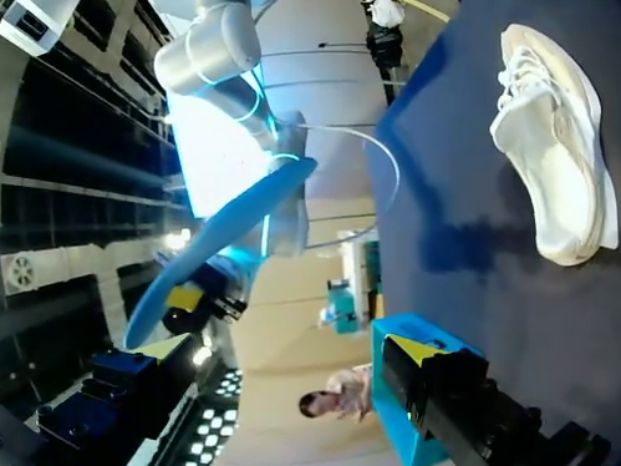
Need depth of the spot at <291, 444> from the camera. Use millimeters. Roughly 1577 mm from the viewpoint.
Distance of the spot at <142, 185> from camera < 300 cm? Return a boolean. false
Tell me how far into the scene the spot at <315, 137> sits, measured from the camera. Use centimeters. The spot at <315, 137> sits about 218.3 cm away.
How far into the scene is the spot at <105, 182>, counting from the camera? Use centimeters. 328.5 cm or so.
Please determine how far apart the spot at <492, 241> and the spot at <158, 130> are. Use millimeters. I'd say 5952 mm.
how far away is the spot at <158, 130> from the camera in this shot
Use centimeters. That's 463.6 cm.
